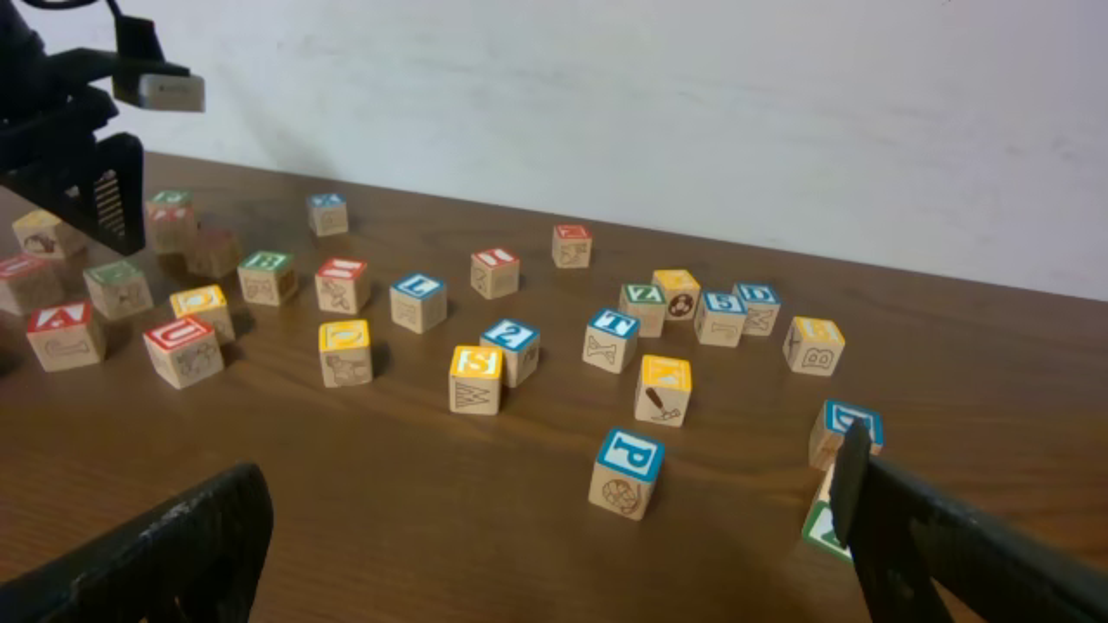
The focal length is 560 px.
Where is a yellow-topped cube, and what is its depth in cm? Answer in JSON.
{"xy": [343, 336], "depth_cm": 35.4}
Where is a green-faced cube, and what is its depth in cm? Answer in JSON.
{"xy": [267, 276], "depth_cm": 41.5}
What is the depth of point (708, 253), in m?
0.573
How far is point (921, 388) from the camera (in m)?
0.415
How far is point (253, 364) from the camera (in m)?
0.371
